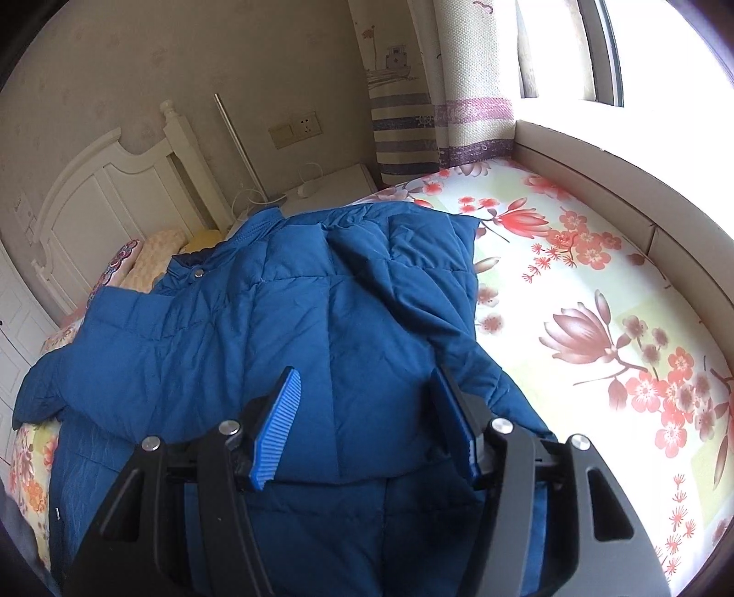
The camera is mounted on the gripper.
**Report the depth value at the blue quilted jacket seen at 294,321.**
16.5 centimeters

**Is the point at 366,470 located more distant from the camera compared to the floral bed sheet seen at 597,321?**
No

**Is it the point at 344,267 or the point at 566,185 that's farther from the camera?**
The point at 566,185

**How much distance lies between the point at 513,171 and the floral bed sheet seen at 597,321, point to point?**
22.5 centimeters

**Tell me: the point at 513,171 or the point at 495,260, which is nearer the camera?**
The point at 495,260

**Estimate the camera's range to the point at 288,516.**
9.6 centimeters

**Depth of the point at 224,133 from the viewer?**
78.5 centimeters

